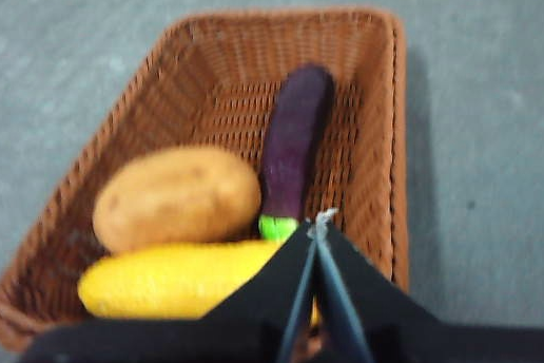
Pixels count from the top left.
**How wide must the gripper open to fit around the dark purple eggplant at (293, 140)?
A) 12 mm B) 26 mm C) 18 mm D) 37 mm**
D

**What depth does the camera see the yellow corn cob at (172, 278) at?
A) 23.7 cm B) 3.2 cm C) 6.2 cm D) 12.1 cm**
A

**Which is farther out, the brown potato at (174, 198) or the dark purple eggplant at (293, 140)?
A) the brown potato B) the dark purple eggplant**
B

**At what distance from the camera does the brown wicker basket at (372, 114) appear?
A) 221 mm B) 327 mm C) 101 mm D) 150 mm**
B

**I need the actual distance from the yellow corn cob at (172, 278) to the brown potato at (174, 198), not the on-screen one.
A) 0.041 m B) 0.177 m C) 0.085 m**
A

